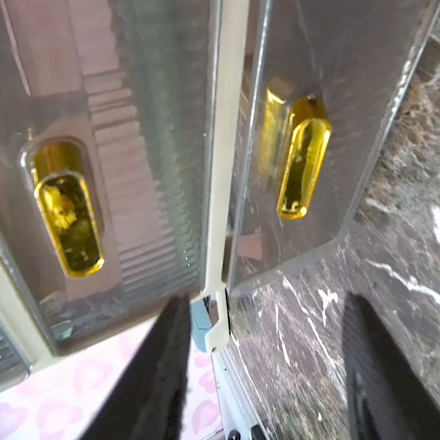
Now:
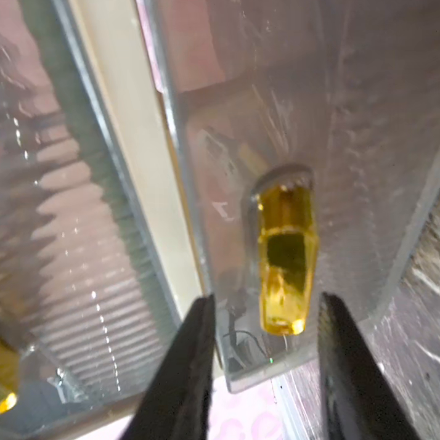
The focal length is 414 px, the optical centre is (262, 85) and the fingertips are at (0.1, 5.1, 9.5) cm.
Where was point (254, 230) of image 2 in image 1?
[286, 130]
